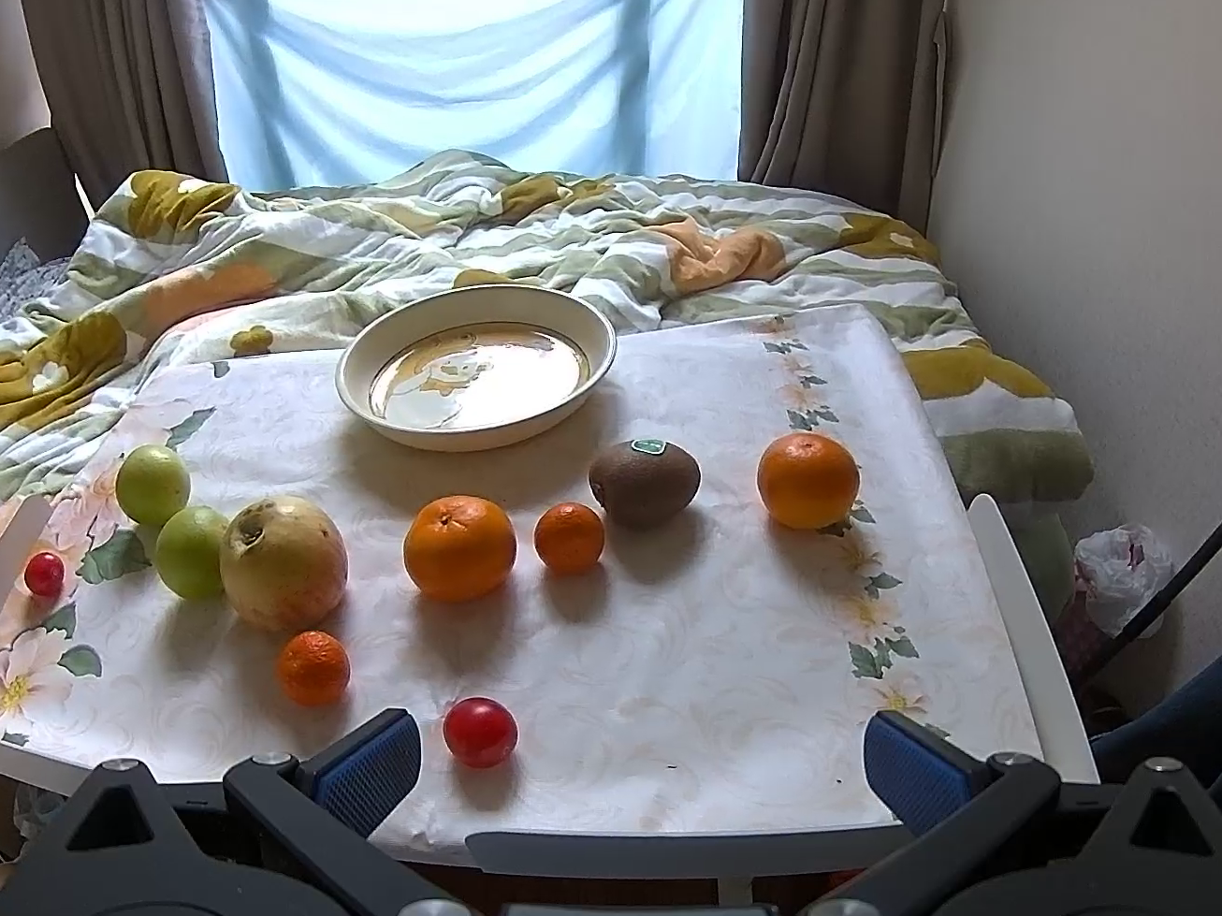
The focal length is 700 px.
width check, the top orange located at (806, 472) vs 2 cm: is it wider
yes
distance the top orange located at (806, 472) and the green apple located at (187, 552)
34.2 cm
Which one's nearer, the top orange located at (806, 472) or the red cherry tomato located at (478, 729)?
the red cherry tomato
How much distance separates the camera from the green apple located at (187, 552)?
32.3 cm
